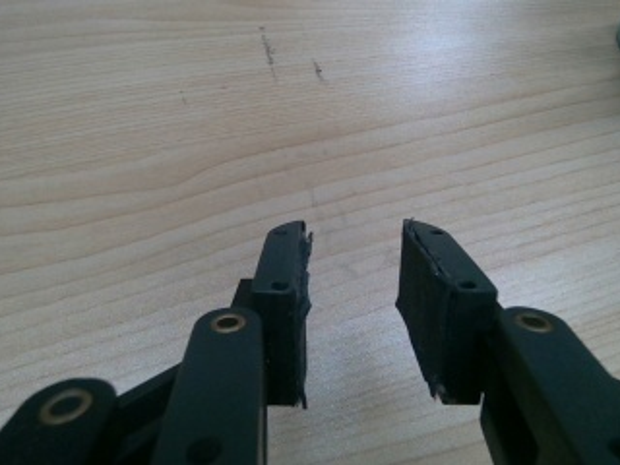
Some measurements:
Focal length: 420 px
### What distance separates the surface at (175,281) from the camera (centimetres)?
I'd say 14.4 centimetres.

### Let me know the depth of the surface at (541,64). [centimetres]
Its depth is about 20.8 centimetres.

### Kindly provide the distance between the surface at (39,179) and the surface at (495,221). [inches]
About 7.0 inches apart.

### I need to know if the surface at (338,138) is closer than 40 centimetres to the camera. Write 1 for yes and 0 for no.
1

